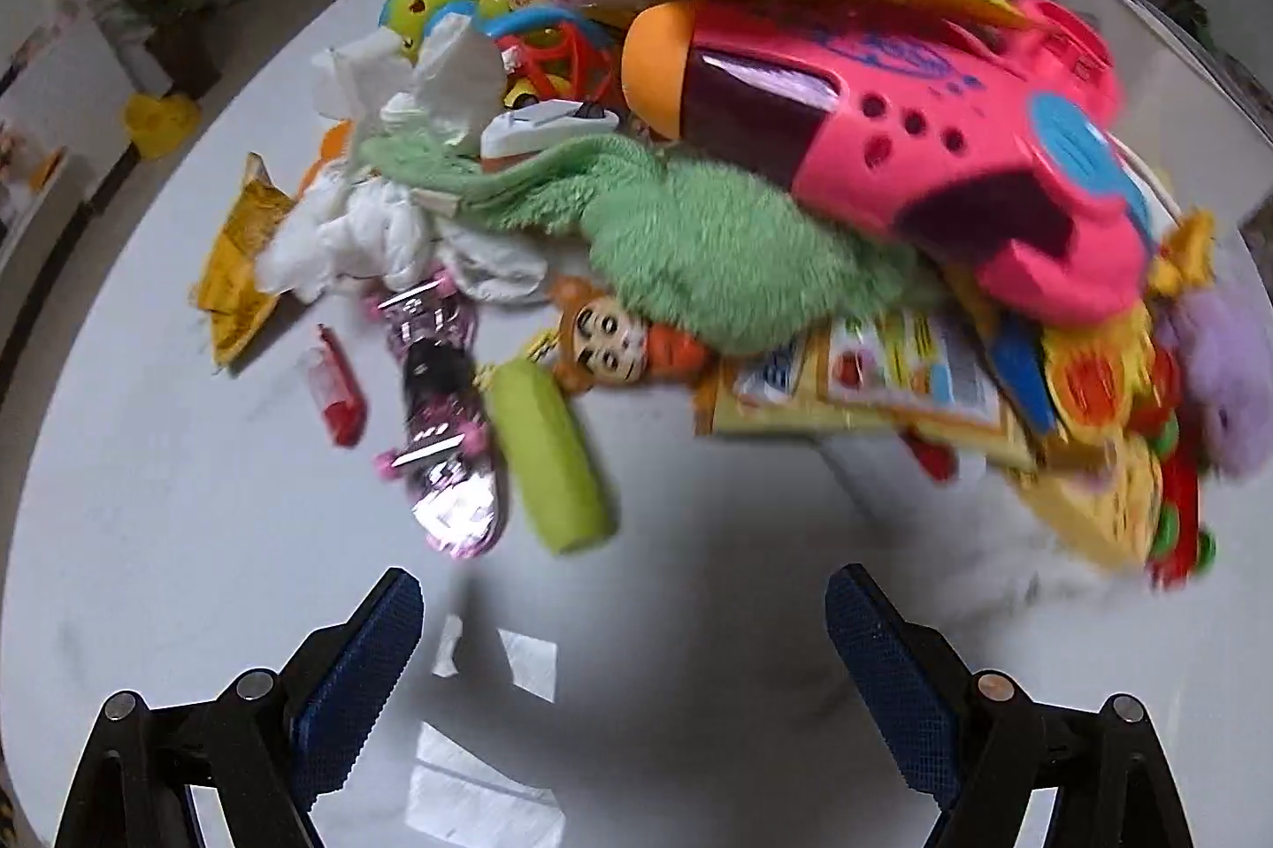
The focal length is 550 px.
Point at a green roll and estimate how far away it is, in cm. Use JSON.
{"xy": [556, 458], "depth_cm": 13.1}
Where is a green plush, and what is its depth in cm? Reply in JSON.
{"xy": [711, 246], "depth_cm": 10.3}
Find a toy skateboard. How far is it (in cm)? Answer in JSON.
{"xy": [446, 423], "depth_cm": 14.1}
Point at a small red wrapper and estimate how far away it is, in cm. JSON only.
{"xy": [337, 387], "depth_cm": 15.4}
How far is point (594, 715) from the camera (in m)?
0.121
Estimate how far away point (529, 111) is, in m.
0.116
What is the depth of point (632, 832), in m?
0.109
